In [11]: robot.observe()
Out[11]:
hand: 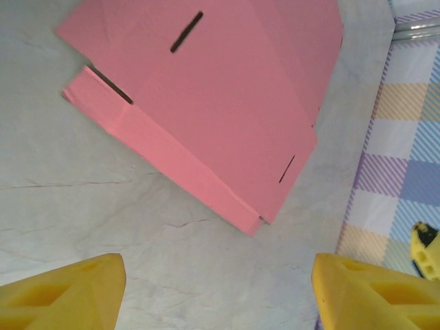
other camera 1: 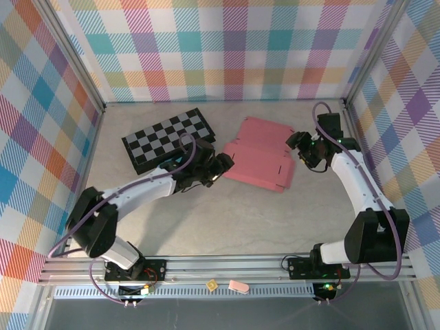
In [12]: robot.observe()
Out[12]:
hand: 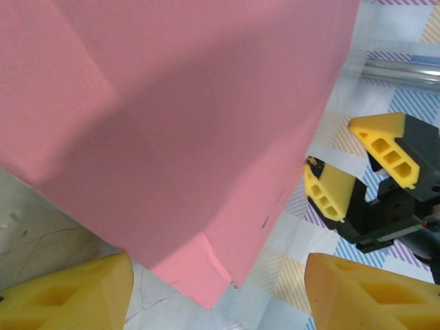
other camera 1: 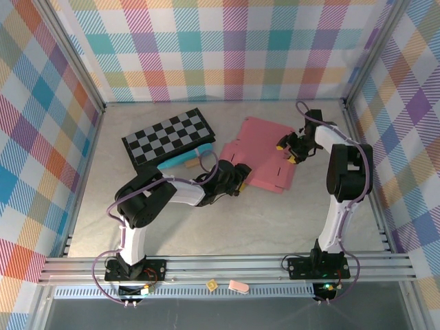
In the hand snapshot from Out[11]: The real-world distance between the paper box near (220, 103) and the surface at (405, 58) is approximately 634 mm.
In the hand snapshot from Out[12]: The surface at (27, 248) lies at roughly 69 mm from the camera.
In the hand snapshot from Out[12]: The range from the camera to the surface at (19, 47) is 51 mm.
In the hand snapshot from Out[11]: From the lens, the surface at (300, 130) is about 318 mm away.
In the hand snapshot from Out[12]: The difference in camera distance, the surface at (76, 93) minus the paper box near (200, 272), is -100 mm.
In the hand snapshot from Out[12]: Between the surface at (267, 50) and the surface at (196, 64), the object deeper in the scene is the surface at (267, 50).
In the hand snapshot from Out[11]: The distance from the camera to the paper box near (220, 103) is 227 mm.
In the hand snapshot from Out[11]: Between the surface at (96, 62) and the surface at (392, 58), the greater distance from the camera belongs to the surface at (392, 58).
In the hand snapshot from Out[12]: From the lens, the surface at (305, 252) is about 578 mm away.
